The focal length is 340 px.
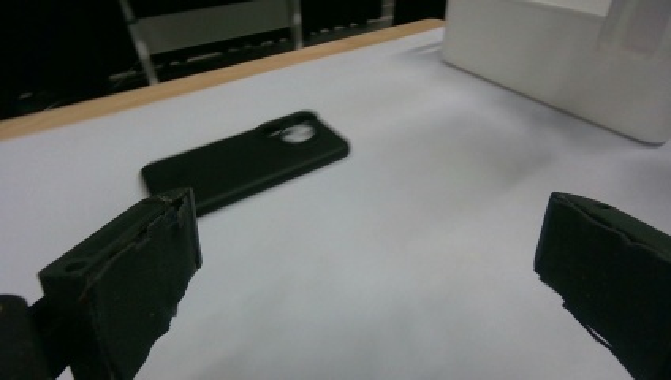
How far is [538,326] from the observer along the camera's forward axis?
186 mm

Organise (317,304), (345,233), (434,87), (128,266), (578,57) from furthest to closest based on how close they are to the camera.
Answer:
1. (434,87)
2. (578,57)
3. (345,233)
4. (317,304)
5. (128,266)

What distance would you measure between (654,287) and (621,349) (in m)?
0.016

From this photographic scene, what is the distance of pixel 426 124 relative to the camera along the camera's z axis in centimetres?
34.4

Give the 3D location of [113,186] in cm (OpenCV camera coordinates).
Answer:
(-17.8, -0.4, 27.4)

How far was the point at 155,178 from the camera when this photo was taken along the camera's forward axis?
0.267 metres

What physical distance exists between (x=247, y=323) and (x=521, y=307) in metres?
0.155

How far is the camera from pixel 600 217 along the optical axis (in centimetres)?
7.2

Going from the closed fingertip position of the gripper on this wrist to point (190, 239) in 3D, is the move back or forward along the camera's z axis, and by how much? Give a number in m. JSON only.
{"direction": "back", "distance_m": 0.031}

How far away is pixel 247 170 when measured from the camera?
0.274 meters

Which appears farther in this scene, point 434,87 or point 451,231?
point 434,87

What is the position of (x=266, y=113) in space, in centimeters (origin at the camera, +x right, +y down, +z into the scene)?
(-7.2, -8.1, 36.1)

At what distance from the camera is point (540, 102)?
1.235ft

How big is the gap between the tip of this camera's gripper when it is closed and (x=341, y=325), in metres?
0.100

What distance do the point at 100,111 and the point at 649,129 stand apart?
566 mm

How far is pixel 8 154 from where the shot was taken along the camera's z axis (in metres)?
0.307

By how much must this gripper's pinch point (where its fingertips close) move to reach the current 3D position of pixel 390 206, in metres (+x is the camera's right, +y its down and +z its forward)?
(0.031, 0.004, 0.143)

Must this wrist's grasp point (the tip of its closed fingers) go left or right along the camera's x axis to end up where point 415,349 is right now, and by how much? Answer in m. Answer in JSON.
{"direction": "right", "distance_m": 0.032}

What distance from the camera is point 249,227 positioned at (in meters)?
0.241

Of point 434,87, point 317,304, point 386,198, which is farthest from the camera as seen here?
point 434,87

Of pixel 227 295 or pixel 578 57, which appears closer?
pixel 227 295

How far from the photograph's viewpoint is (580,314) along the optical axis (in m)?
0.078

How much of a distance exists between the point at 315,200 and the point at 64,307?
0.209m

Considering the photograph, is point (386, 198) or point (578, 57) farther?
point (578, 57)

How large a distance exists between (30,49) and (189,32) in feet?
2.017

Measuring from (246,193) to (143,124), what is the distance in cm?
16.7

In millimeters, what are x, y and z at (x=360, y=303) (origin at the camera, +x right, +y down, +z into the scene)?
(14, 65, 198)
